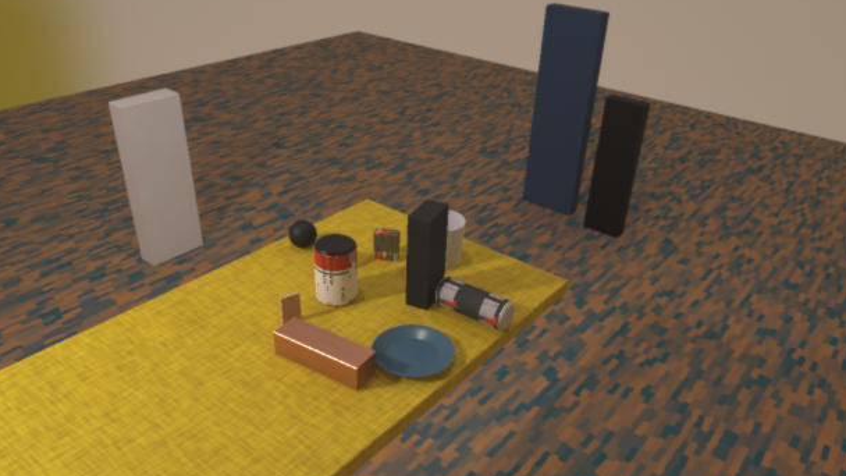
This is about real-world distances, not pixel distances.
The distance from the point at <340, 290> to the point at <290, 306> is 0.09 metres.
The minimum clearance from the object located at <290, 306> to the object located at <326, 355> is 0.04 metres.
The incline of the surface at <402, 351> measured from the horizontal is 0 deg.
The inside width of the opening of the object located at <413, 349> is 0.13 metres.
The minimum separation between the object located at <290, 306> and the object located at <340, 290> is 0.05 metres.
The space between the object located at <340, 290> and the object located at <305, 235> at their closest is 0.13 metres.
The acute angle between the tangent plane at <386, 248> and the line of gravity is 0 deg.
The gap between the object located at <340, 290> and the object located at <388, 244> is 0.11 metres.
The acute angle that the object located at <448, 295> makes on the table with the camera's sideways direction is 35 deg.
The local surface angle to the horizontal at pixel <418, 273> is 90 deg.
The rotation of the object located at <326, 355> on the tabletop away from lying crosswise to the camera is 31 deg.
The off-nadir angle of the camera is 61 deg.
